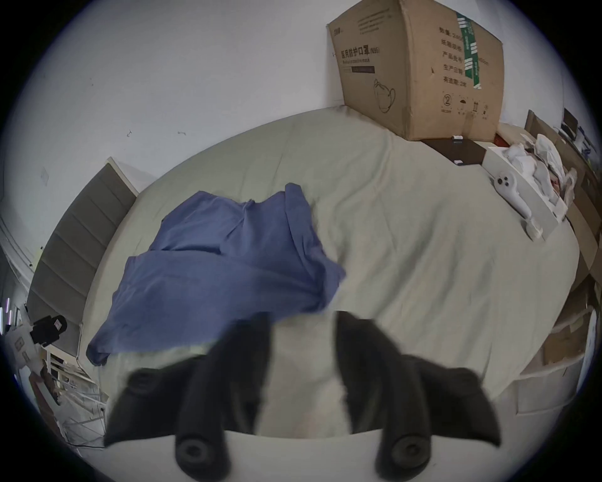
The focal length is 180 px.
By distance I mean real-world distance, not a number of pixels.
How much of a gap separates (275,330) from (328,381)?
90 mm

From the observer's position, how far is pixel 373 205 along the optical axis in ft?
0.944

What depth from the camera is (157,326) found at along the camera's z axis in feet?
0.754

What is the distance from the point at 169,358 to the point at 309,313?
25.1 centimetres

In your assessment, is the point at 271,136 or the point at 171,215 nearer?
the point at 171,215

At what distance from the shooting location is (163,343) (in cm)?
21.2

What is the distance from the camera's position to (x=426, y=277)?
0.636 feet

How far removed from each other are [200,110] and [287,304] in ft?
3.456

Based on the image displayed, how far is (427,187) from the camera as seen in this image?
0.284 meters

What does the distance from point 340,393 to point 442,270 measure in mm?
200

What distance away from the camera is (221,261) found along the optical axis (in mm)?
274

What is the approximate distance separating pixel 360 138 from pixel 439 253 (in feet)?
1.355

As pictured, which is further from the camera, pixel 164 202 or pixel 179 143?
pixel 179 143

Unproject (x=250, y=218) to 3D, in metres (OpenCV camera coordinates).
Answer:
(-0.095, -0.043, 0.323)

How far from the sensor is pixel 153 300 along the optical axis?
0.847 ft

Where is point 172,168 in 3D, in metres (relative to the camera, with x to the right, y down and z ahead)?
(-0.827, -0.473, 0.891)

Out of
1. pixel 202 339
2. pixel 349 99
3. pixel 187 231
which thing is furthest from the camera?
pixel 349 99

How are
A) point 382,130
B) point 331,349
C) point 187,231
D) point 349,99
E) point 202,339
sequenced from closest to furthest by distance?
point 331,349
point 202,339
point 187,231
point 382,130
point 349,99

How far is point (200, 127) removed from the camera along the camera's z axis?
29.96 inches

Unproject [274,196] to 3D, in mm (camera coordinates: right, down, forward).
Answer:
(-53, -90, 348)

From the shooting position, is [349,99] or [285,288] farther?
[349,99]

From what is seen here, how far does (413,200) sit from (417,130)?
0.314m

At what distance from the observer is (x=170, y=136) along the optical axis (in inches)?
29.06
